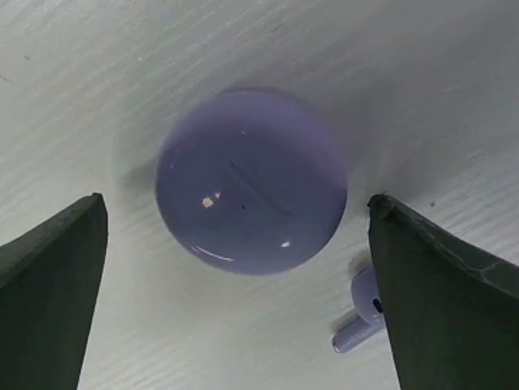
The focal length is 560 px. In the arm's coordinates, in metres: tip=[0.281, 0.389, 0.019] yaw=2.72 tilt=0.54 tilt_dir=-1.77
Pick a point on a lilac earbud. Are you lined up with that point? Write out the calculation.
Lilac earbud: at (360, 314)
Going straight down, the gripper lands at: (237, 206)
Offset right in the picture ≈ 0.035 m
Offset up in the picture ≈ -0.029 m
Picture right, in the arm's axes = (cos(yaw), sin(yaw)) = (cos(2.72), sin(2.72)) = (-0.912, 0.409)
Picture up, in the arm's axes = (-sin(yaw), cos(yaw)) = (-0.409, -0.912)
Move = offset right × picture right + offset up × picture up = 0.035 × (-0.912, 0.409) + (-0.029) × (-0.409, -0.912) = (-0.020, 0.041) m
Target = tip + move = (0.281, 0.389) + (-0.020, 0.041) = (0.261, 0.430) m
Length of the move = √((-0.020)² + 0.041²) = 0.046 m
Lined up (within 0.02 m)? 0.046 ≥ 0.02, so no
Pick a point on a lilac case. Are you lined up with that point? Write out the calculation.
Lilac case: at (251, 182)
Going straight down, the gripper lands at: (237, 206)
Offset right in the picture ≈ 0.005 m
Offset up in the picture ≈ 0.013 m
Picture right, in the arm's axes = (cos(yaw), sin(yaw)) = (cos(2.72), sin(2.72)) = (-0.912, 0.409)
Picture up, in the arm's axes = (-sin(yaw), cos(yaw)) = (-0.409, -0.912)
Move = offset right × picture right + offset up × picture up = 0.005 × (-0.912, 0.409) + 0.013 × (-0.409, -0.912) = (-0.010, -0.010) m
Target = tip + move = (0.281, 0.389) + (-0.010, -0.010) = (0.271, 0.379) m
Length of the move = √((-0.010)² + (-0.010)²) = 0.014 m
Lined up (within 0.02 m)? 0.014 < 0.02, so yes
